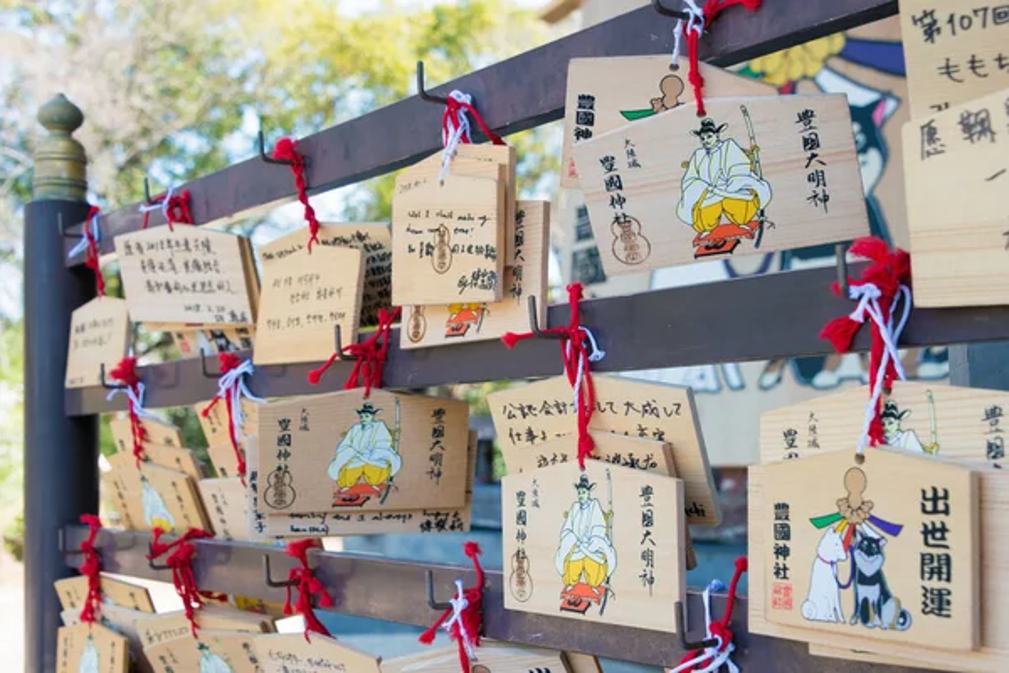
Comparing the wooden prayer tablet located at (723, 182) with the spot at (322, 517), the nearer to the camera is the wooden prayer tablet located at (723, 182).
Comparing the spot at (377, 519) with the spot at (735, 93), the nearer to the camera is the spot at (735, 93).
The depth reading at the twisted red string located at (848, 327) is 807mm.
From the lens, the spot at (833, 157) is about 838mm away.
